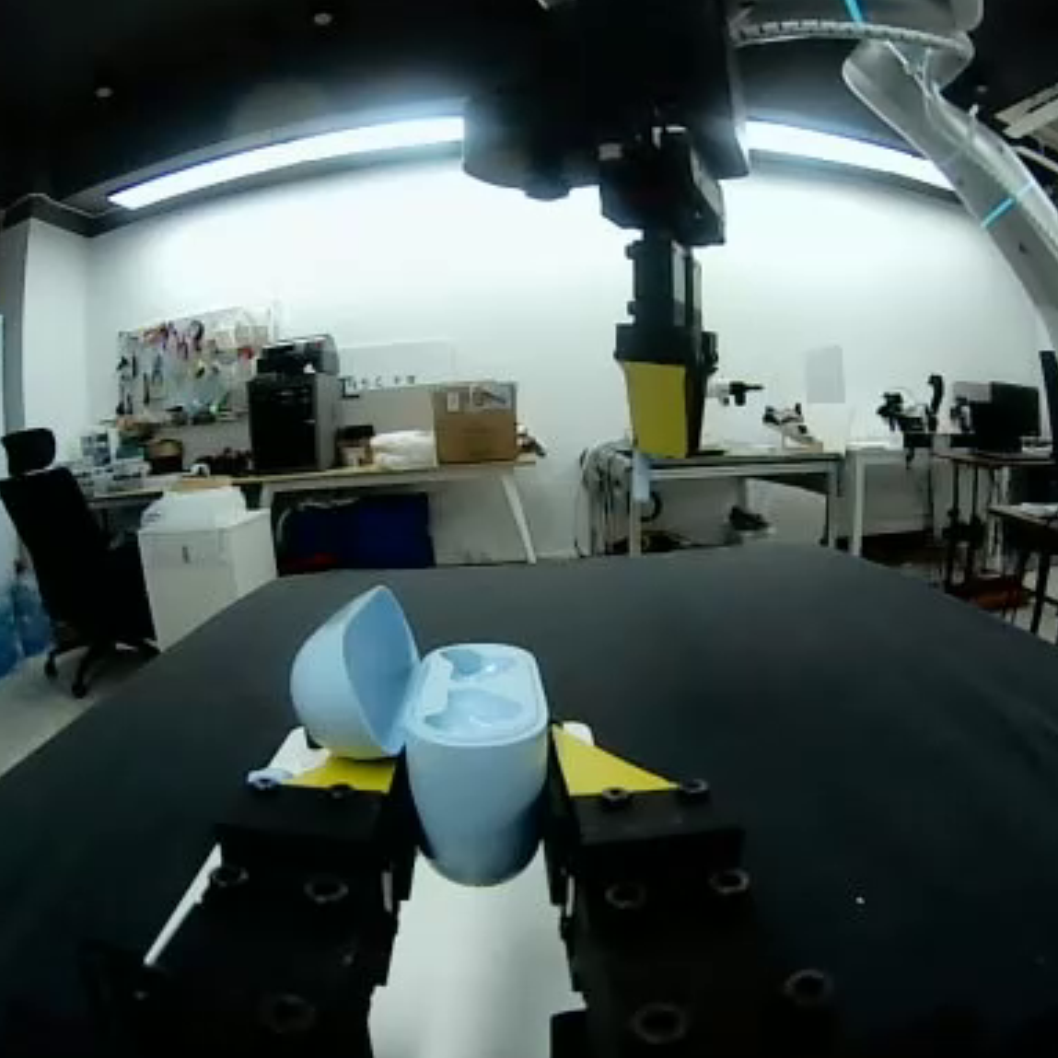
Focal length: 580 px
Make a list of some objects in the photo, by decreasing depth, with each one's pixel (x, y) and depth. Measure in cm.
1. black 3D printer: [294, 393], 252.5 cm
2. cardboard box: [473, 424], 243.7 cm
3. blue water bottle: [31, 620], 223.5 cm
4. white plastic bin: [203, 551], 198.1 cm

